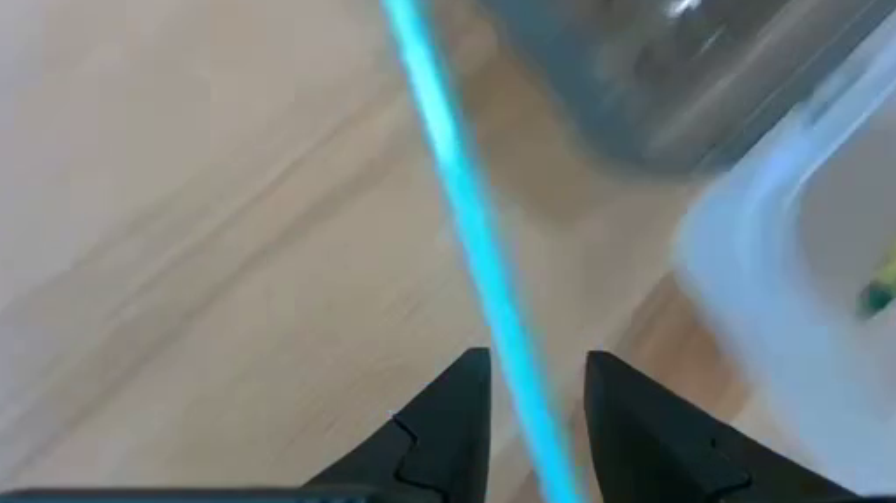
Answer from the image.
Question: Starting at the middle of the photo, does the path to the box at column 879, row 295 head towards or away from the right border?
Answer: Towards

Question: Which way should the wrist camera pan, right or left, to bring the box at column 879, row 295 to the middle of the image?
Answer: Right

